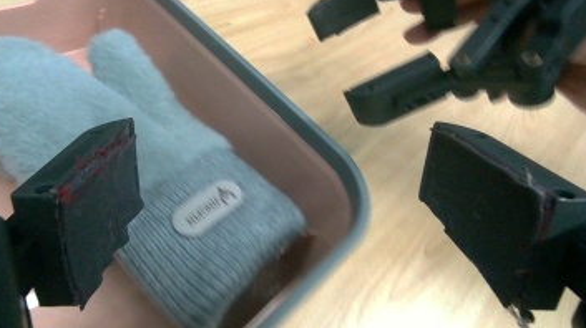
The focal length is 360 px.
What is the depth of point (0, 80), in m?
0.178
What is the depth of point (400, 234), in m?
0.267
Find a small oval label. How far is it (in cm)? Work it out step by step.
Location: (209, 206)
Endpoints: (196, 192), (217, 220)
Size in the image = √((217 - 196)² + (220 - 192)²) = 35 px
Actual size ≈ 1.7 cm
Distance from the camera = focal length · actual size / size in the image = 360 · 1.7 / 35 = 17.5 cm
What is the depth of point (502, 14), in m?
0.145
